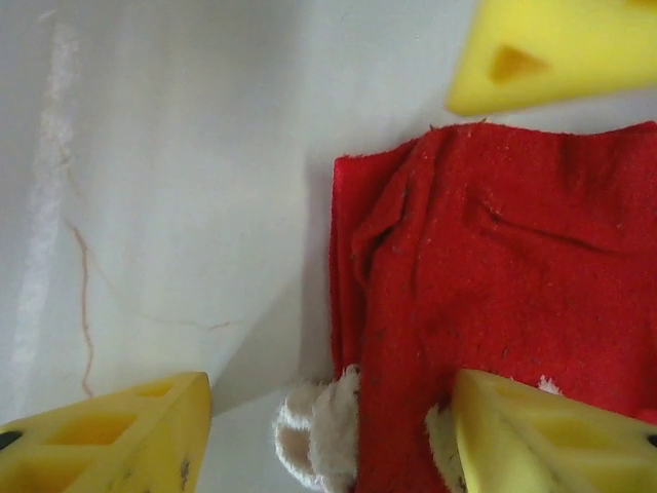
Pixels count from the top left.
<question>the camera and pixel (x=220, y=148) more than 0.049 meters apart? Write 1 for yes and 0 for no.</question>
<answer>1</answer>
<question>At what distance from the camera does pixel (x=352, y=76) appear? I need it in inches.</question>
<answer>Around 4.1 inches.</answer>
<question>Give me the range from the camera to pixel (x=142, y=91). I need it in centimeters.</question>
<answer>Around 9.3 centimeters.</answer>
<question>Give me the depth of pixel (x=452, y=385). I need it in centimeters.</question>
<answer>Roughly 9.0 centimeters.</answer>
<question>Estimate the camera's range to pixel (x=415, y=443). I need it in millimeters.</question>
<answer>Looks like 85 millimeters.</answer>
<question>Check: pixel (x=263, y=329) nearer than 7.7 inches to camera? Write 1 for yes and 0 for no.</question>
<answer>1</answer>
